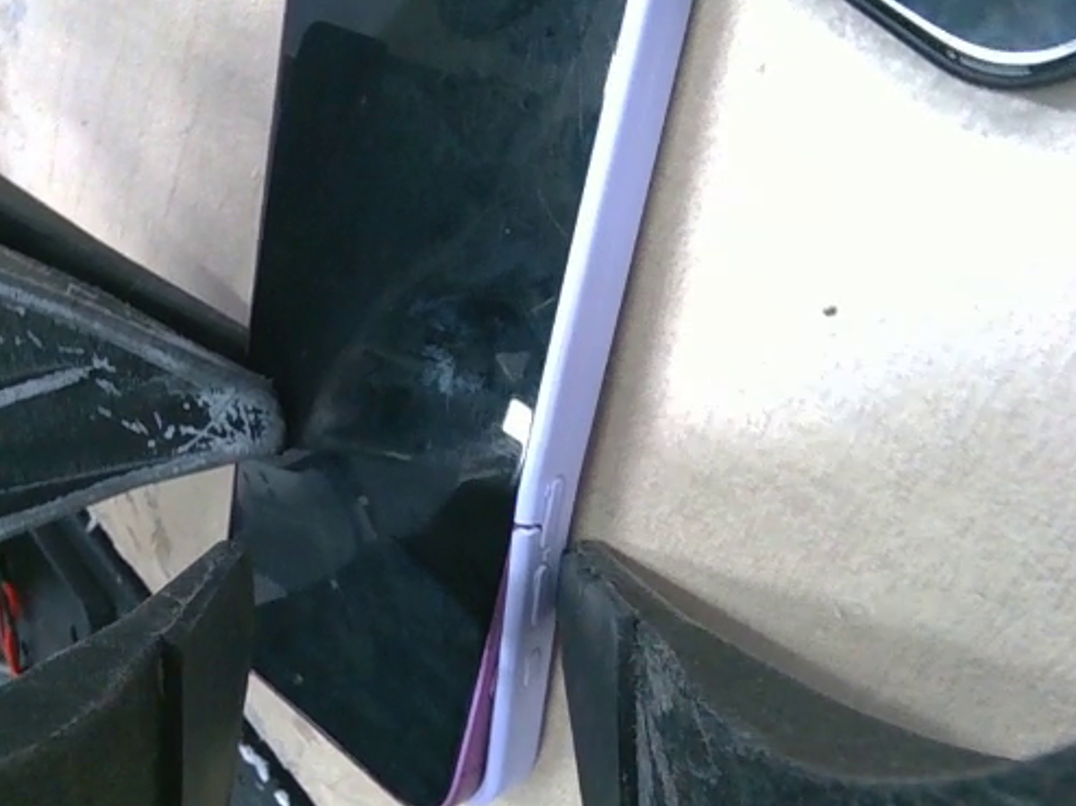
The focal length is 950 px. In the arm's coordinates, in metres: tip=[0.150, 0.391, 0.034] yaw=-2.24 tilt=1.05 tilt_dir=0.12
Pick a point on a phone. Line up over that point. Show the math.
Phone: pixel (482, 40)
Spot straight below the gripper: (442, 550)
Error right in the image: about 0.003 m
Error up in the image: about 0.078 m
Image right, in the arm's axes = (cos(yaw), sin(yaw)) = (cos(-2.24), sin(-2.24)) = (-0.620, -0.784)
Image up, in the arm's axes = (-sin(yaw), cos(yaw)) = (0.784, -0.620)
Move = error right * image right + error up * image up = 0.003 * (-0.620, -0.784) + 0.078 * (0.784, -0.620) = (0.059, -0.051) m
Goal = tip + move = (0.150, 0.391) + (0.059, -0.051) = (0.209, 0.340) m
Length of the move = sqrt(0.059^2 + (-0.051)^2) = 0.078 m
Already lined up (within 0.02 m)? 0.078 >= 0.02, so no
